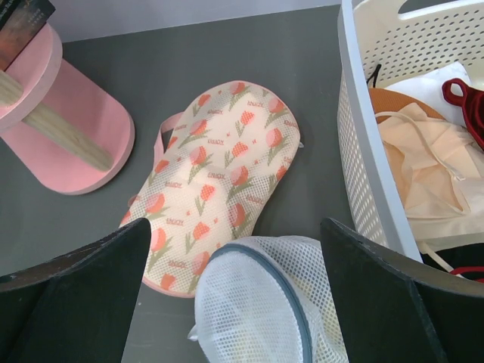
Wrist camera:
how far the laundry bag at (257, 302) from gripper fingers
185mm

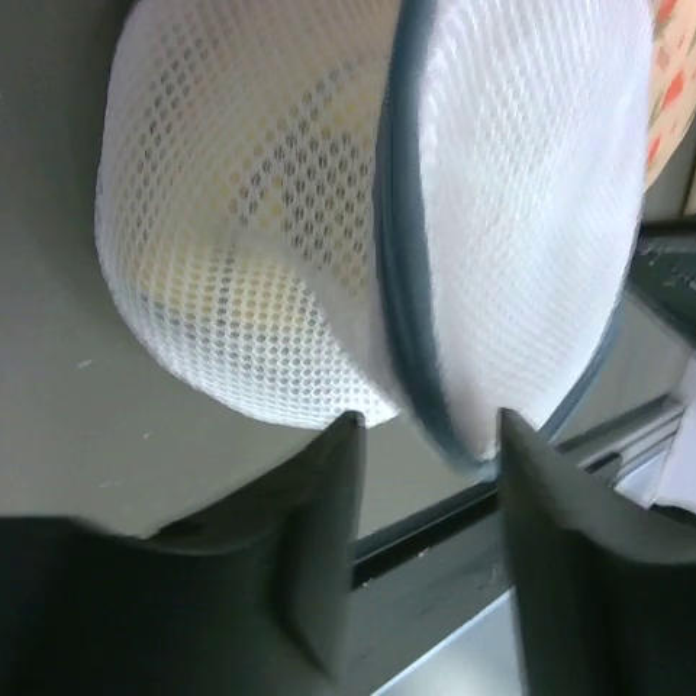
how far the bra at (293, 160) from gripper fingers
74mm

